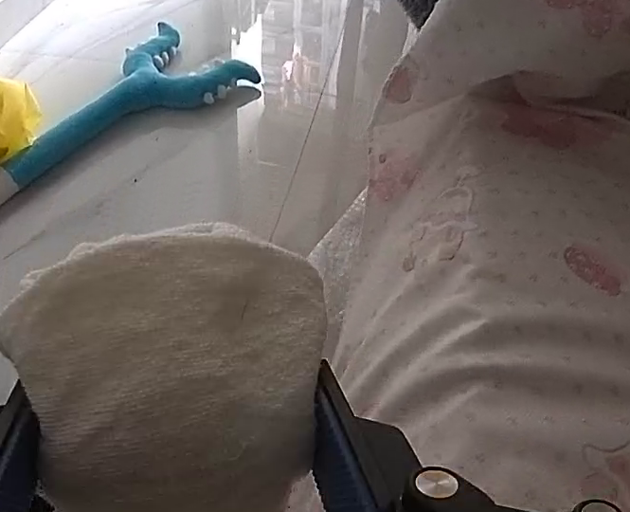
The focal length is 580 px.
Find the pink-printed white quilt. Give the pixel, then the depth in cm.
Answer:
[603, 247], 22.6 cm

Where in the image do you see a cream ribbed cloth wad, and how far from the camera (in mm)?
(168, 352), 96 mm

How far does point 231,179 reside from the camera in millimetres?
856

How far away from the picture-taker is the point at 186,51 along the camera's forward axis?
106.5cm

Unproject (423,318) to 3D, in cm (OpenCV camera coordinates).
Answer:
(4.5, 2.6, 23.9)

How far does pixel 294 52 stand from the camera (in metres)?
1.09

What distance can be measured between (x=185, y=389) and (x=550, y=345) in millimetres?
150

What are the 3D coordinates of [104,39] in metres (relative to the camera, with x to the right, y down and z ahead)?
(-0.420, -0.450, 1.086)

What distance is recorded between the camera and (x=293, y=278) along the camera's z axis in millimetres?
118

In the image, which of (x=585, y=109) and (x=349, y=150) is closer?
(x=585, y=109)

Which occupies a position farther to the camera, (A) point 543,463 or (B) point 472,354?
(B) point 472,354

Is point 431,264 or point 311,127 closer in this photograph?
point 431,264

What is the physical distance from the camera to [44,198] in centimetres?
79.9

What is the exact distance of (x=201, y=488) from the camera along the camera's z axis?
0.09 metres

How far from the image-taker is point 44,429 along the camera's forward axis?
0.09m

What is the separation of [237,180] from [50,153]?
29.5cm

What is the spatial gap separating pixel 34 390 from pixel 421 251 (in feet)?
0.68

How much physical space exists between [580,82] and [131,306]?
0.24 meters

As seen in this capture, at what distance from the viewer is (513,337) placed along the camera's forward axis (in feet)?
0.67
